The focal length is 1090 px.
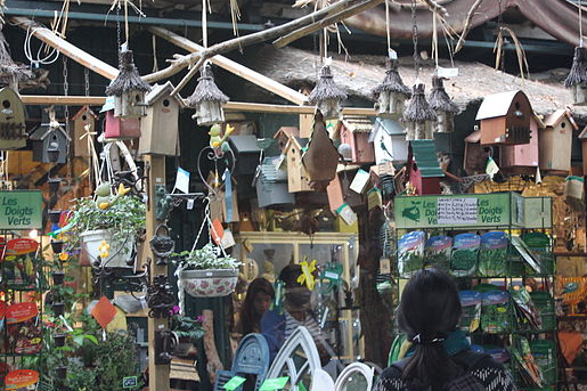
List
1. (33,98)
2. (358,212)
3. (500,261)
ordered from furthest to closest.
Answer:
(358,212) > (33,98) > (500,261)

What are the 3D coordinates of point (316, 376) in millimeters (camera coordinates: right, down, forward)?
(153, 1217, 7339)

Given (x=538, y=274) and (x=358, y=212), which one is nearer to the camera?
(x=538, y=274)

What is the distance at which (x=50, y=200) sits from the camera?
8.40 metres

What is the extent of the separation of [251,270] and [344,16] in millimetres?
3849

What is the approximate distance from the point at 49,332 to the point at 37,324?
114cm

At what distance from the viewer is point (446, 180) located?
312 inches

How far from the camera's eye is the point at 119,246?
6120 millimetres

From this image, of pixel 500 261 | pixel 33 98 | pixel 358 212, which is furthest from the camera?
pixel 358 212

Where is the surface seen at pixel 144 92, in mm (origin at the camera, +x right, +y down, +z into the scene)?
(-757, -520, 5523)

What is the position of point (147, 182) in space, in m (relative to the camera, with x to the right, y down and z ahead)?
(-0.76, -0.07, 5.70)

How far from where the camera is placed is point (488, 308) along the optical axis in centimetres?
523

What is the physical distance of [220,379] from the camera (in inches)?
329

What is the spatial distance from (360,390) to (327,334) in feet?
5.55

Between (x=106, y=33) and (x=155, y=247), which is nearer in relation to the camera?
(x=155, y=247)

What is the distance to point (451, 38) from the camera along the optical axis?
8502 mm

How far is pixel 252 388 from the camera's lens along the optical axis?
8.18m

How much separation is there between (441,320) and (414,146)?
2.95 m

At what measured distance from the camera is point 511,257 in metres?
5.32

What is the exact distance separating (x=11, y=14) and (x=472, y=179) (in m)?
3.48

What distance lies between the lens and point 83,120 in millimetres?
8176

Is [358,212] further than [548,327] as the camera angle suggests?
Yes

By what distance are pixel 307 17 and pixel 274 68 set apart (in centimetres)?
307
